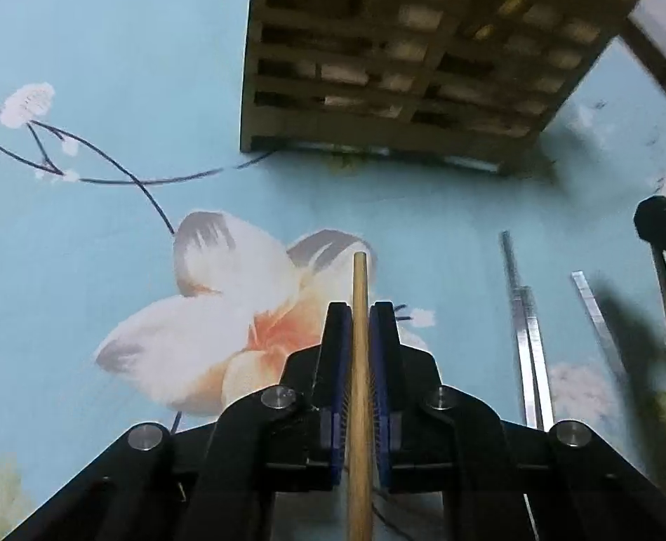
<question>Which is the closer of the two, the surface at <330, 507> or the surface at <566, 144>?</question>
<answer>The surface at <330, 507></answer>
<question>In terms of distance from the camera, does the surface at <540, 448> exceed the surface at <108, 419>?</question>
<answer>No</answer>
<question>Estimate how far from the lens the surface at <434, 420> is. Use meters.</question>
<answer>0.073 meters</answer>
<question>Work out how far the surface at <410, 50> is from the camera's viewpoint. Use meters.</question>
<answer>0.140 meters</answer>
